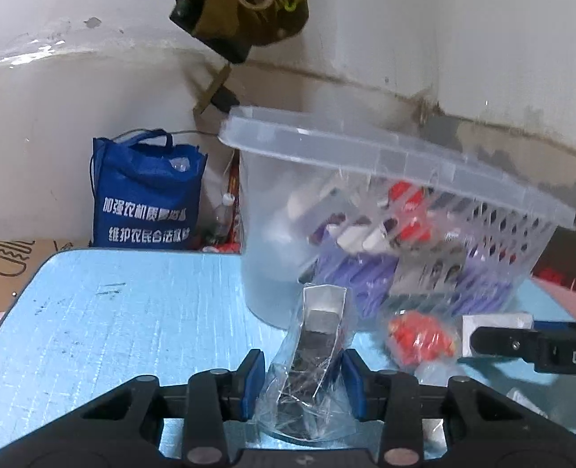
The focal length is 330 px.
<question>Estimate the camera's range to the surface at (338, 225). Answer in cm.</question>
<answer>Its depth is about 18.1 cm.</answer>
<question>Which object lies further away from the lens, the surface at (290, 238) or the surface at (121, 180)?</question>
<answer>Probably the surface at (121, 180).</answer>
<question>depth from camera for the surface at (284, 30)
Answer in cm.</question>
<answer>Roughly 59.9 cm from the viewpoint.</answer>
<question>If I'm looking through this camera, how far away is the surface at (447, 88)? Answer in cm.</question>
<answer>I'd estimate 113.6 cm.</answer>
